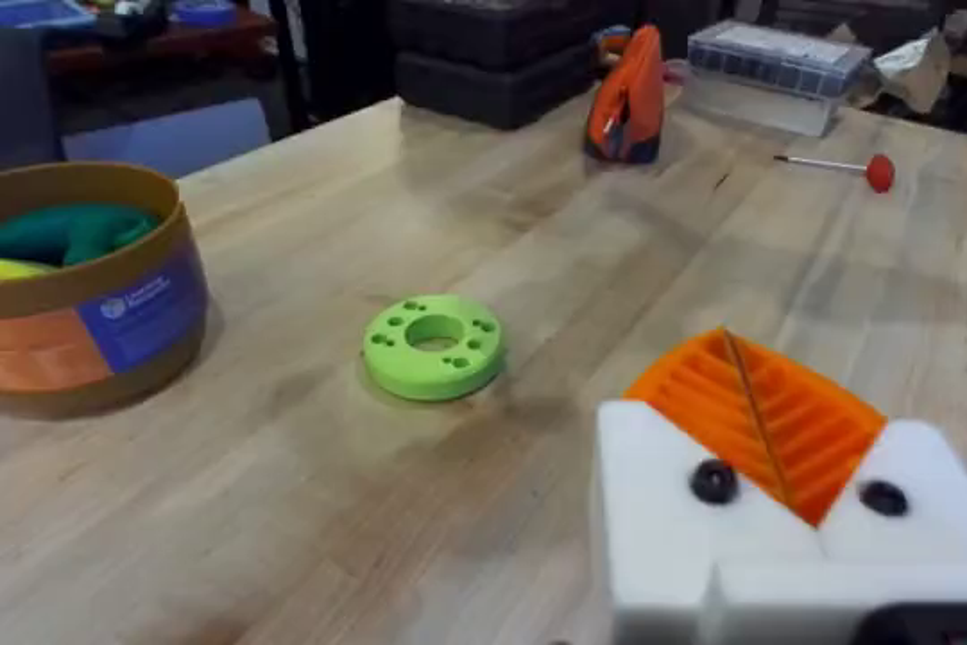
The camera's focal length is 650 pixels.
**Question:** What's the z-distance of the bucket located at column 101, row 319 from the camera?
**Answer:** approximately 33.8 centimetres

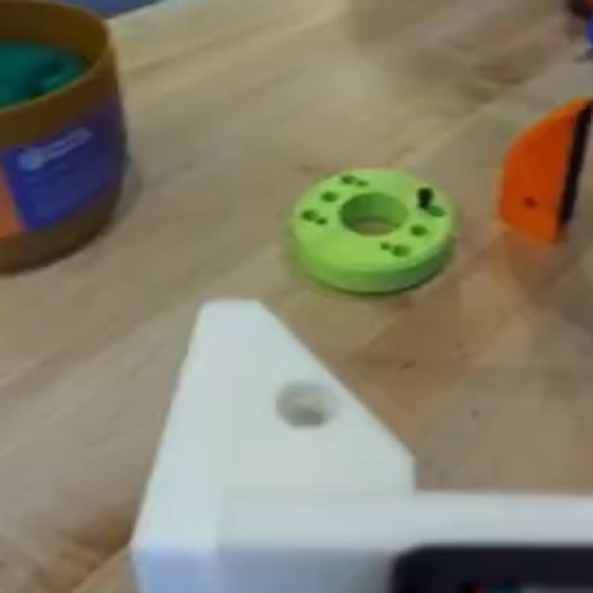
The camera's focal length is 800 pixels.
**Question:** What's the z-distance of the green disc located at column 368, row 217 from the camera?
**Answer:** approximately 45.8 centimetres

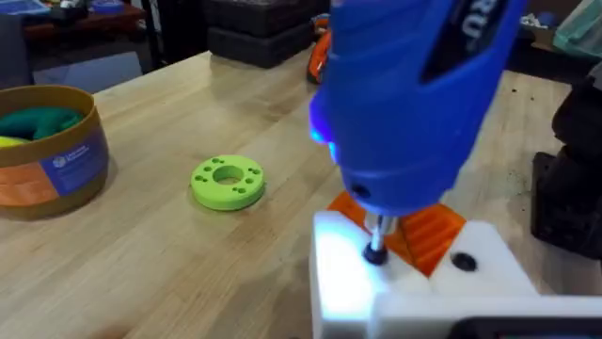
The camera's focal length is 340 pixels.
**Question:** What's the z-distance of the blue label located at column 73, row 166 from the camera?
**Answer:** approximately 35.3 centimetres

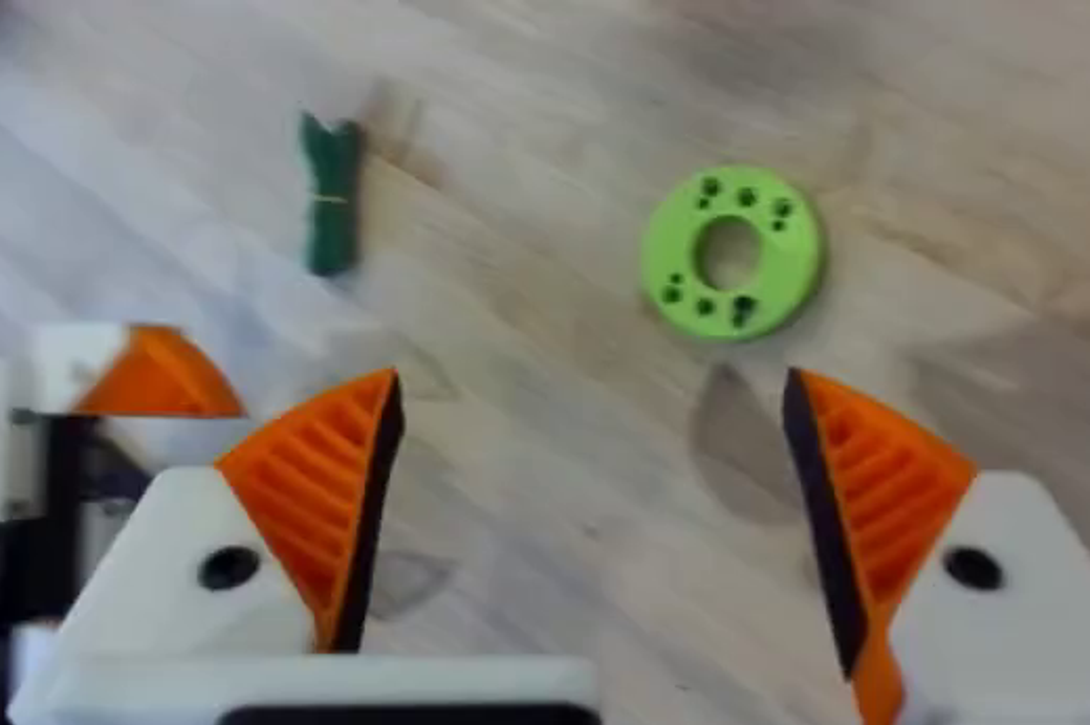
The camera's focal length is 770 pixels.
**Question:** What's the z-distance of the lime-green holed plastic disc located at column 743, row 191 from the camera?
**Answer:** approximately 38.4 centimetres

